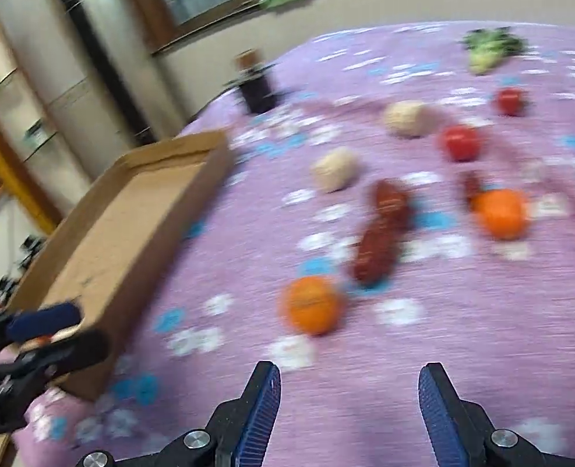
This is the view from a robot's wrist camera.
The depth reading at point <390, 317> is 18.4 cm.
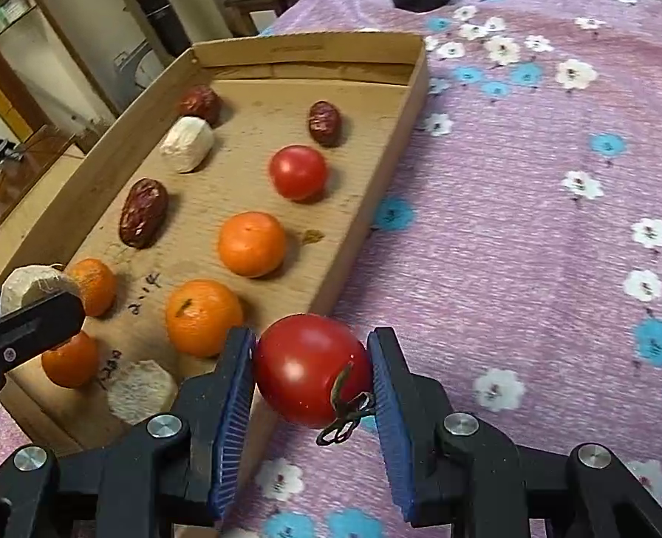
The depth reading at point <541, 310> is 17.7 cm.
